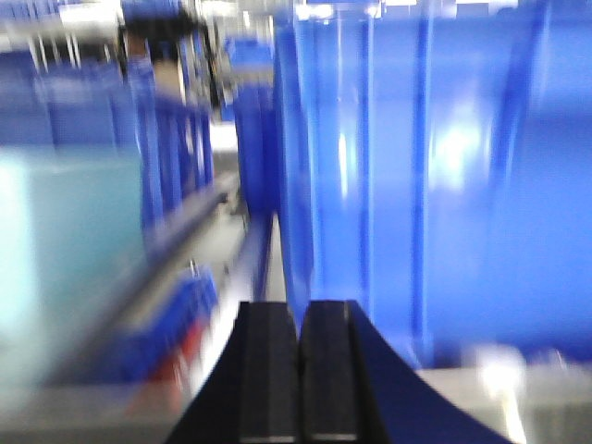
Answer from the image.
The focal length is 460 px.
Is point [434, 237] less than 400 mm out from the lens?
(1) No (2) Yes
2

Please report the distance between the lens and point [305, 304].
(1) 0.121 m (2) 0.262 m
2

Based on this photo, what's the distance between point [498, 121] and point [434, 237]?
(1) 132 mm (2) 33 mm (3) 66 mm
3

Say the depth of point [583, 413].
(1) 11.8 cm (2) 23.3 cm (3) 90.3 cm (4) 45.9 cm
2

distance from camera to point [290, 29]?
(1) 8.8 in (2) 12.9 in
1

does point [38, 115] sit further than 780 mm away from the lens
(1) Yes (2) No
2

